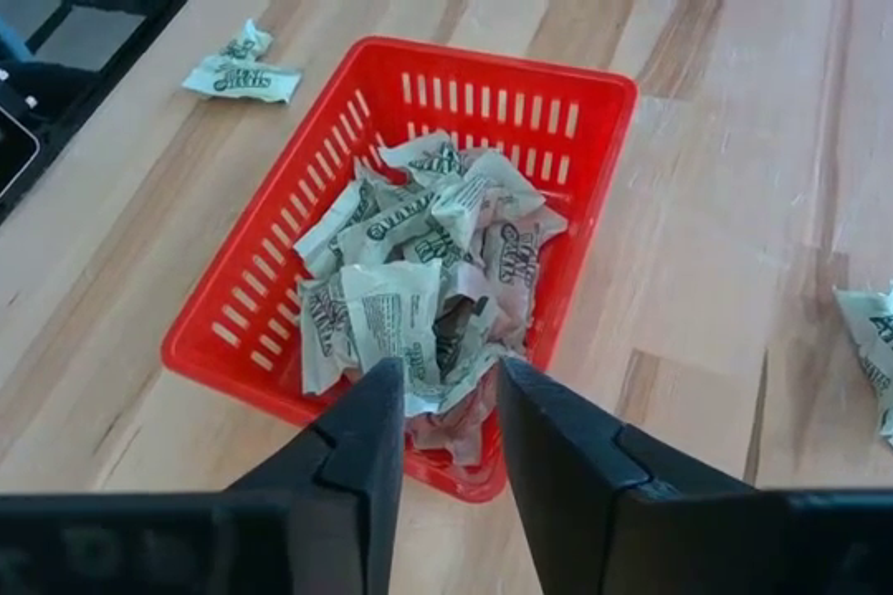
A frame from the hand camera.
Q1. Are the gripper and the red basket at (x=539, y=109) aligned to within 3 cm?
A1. No

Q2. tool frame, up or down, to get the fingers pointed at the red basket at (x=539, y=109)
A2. up

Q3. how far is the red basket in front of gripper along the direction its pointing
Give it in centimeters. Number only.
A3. 12.8

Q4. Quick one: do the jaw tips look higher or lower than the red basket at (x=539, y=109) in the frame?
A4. Lower

